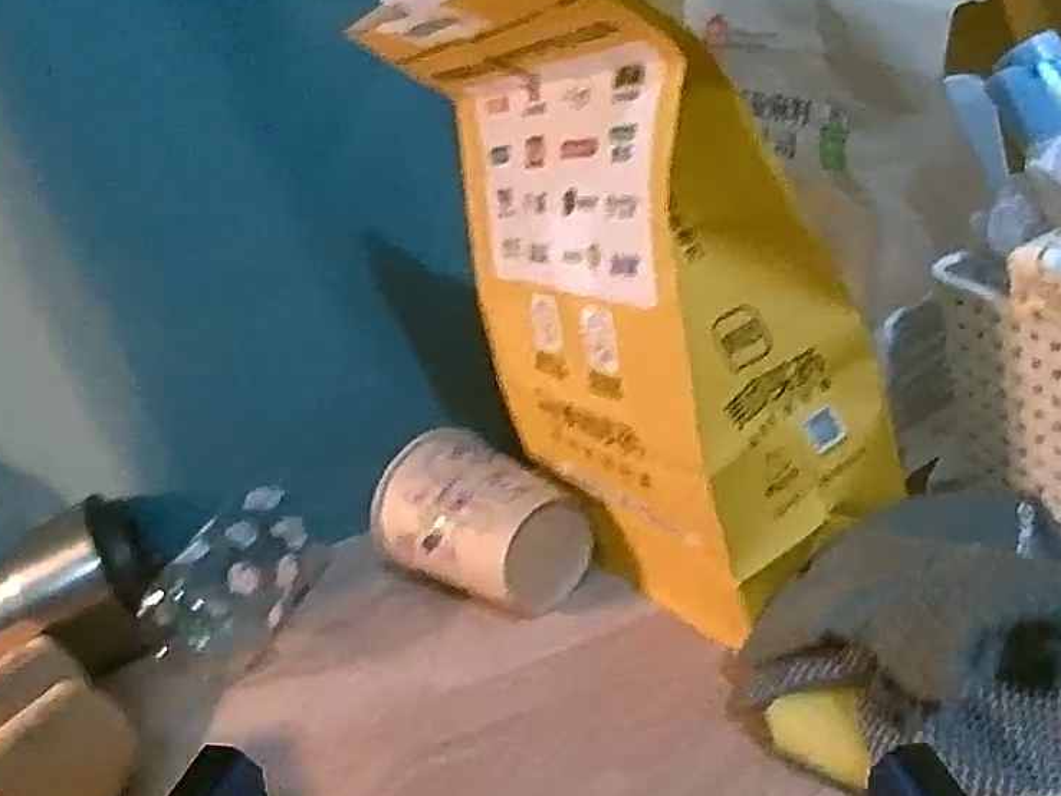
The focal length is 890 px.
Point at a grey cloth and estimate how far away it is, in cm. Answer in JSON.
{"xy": [974, 644], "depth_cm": 19.3}
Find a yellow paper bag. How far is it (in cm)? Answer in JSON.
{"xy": [677, 338], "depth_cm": 26.0}
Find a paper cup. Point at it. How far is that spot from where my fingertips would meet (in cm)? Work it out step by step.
Where the fingertips would meet: at (571, 755), depth ≈ 12.9 cm
Paper cup: at (462, 513), depth ≈ 37.8 cm
Ahead = object depth - fingertip depth = 37.8 - 12.9 = 24.9 cm
Right of the fingertips ≈ -4.5 cm
Down from the fingertips ≈ -3.6 cm
Straight-line distance = √(ahead² + right² + down²) = √(24.9² + (-4.5)² + (-3.6)²) = 25.6 cm
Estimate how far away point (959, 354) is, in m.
0.297
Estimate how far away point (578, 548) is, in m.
0.388
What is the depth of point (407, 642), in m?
0.395
